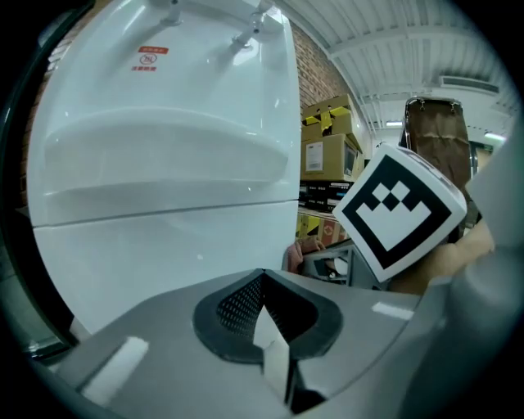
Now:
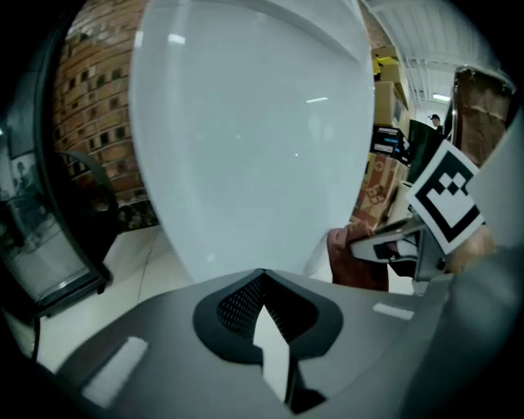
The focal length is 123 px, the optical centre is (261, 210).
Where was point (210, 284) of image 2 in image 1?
on the gripper
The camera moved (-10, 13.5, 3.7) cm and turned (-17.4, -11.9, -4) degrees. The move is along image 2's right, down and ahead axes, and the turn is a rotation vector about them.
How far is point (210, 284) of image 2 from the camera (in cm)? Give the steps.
Match in image 1: it moves with the camera, so can't triangulate
Depth by eye ≈ 7.6 cm
